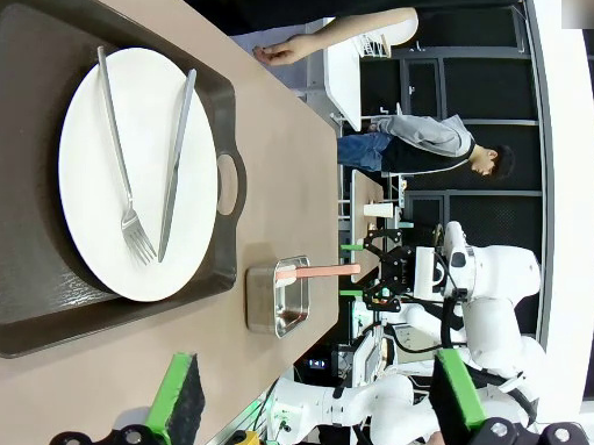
(1) Does the spot at (264, 408) sit beyond the 2.1 metres mark from the camera? Yes or no?
Solution: No.
(2) Which of these two is further from the camera: the spot at (509, 223), the spot at (35, 24)?
Solution: It would be the spot at (509, 223).
(3) For this image, determine the depth of the spot at (117, 177). Round it.
Solution: Depth: 0.4 metres.
